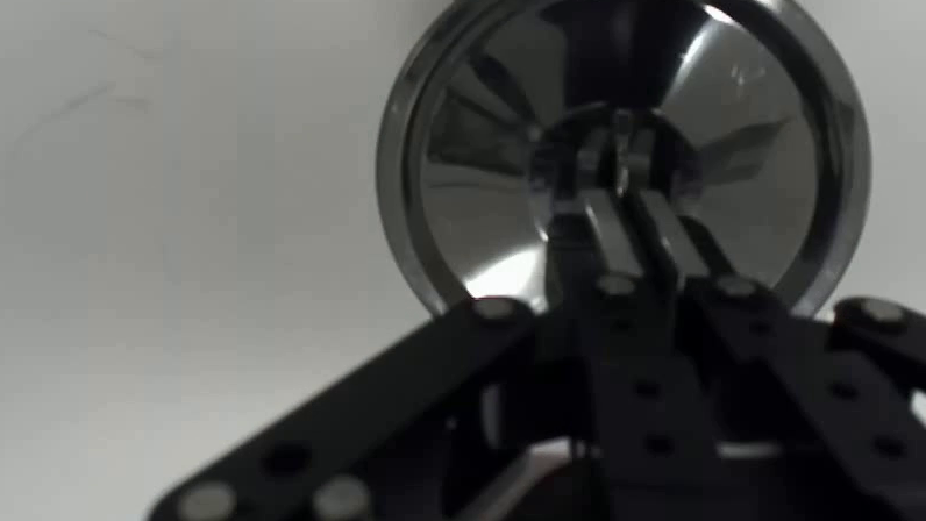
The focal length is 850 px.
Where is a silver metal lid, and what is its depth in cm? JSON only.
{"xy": [628, 56], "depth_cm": 17.2}
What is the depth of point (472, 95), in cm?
17.9
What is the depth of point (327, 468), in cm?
9.0
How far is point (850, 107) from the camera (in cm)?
17.0
